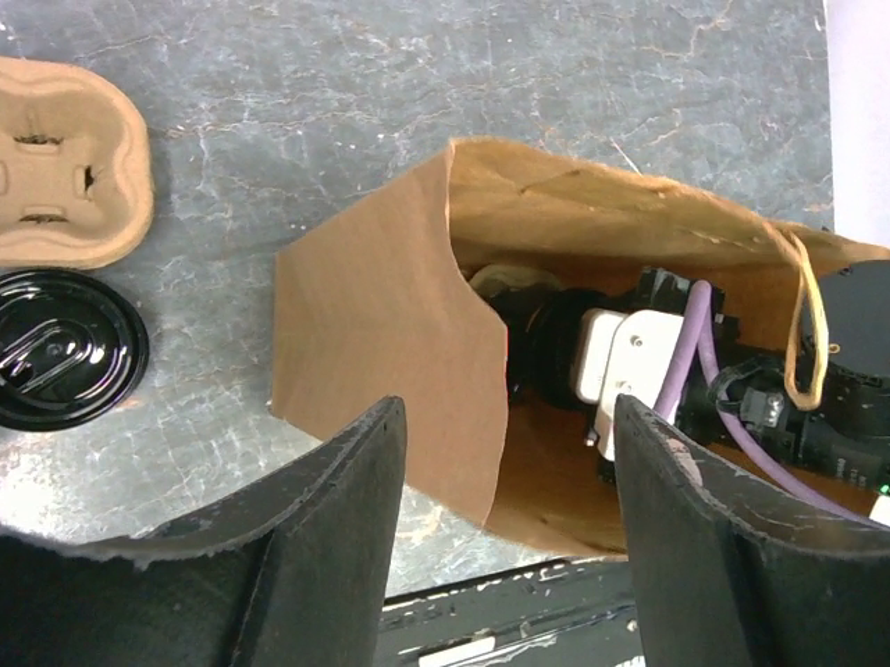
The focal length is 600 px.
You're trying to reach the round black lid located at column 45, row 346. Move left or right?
left

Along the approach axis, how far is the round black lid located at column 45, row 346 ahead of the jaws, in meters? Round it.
0.13

